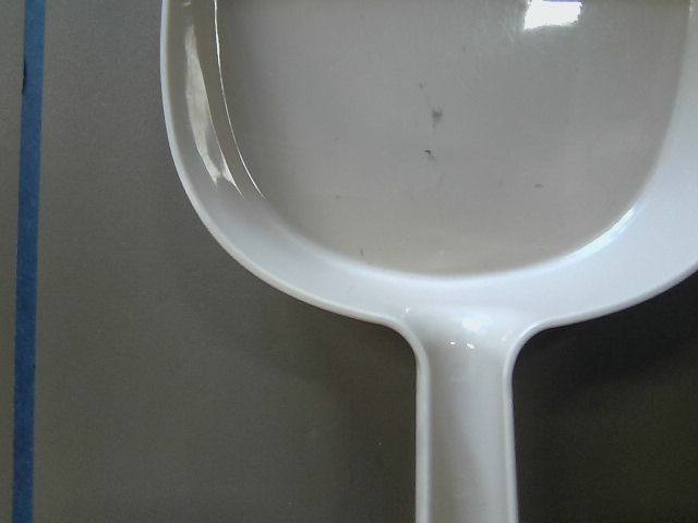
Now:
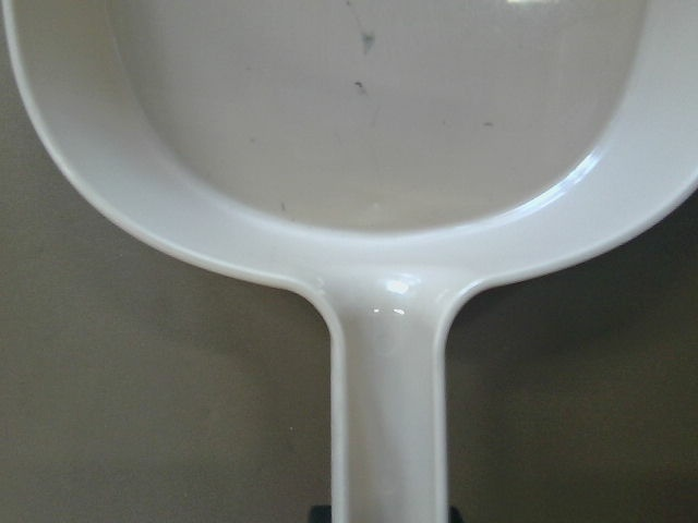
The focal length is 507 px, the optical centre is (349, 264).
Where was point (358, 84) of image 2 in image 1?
[427, 152]
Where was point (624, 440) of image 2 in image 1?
[678, 451]
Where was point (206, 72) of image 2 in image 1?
[301, 144]
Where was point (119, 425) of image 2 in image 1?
[232, 442]
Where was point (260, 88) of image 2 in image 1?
[345, 156]
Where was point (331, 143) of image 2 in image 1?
[406, 198]
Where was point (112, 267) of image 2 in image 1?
[226, 308]
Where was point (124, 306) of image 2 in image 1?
[236, 341]
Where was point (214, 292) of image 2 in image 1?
[310, 327]
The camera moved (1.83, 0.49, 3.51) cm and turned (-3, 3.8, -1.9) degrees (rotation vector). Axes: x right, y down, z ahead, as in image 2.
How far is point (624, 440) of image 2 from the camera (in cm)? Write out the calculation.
In image 1: (678, 451)
Lens distortion: small
Corrected for the turn = (678, 451) rotated by (3, -3.8, 1.9) degrees = (621, 424)
Disparity in y = 424 − 440 = -16 px
Pixels from centre = 424 − 264 = 160 px
Depth = (focal length × move down − pixels from centre × move ahead) / disparity = (507 × 0.49 − 160 × 3.51) / (-16) = (248.43 − 561.6) / (-16) = -313.17 / (-16) = 19.6 cm
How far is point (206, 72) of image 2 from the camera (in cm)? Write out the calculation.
In image 1: (301, 144)
Lens distortion: small
Corrected for the turn = (301, 144) rotated by (3, -3.8, 1.9) degrees = (270, 112)
Disparity in x = 270 − 206 = 64 px
Pixels from centre = 270 − 349 = -79 px
Depth = (focal length × move right − pixels from centre × move ahead) / disparity = (507 × 1.83 − (-79) × 3.51) / 64 = (927.81 − (-277.29)) / 64 = 1205.1 / 64 = 18.8 cm
